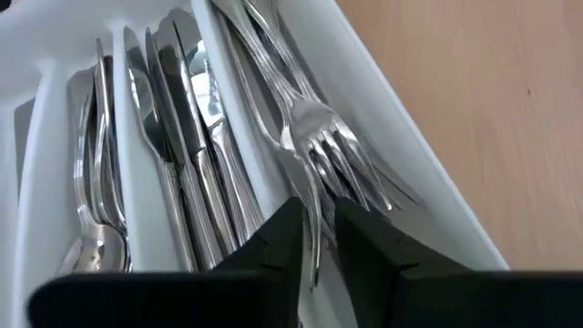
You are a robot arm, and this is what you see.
**Question:** The slim shiny metal utensil located at 138,76 is the target. How far do I shift sideways and vertically to align?
**Answer:** Left: 10.9 centimetres and up: 4.3 centimetres

**Question:** Relative to my fingertips, how far to the side is the silverware located at 248,219?
**Answer:** Left: 3.1 centimetres

**Question:** Robot, is the white plastic divided tray located at 51,28 under 52 centimetres from your finger tips? Return a boolean.
**Answer:** True

**Question:** How far forward must the end effector still travel before its fingertips draw level with the slim shiny metal utensil located at 138,76?
**Answer:** 9.9 centimetres

**Question:** How far should I advance the hand so its fingertips are level with the silverware located at 248,219?
**Answer:** 2.1 centimetres

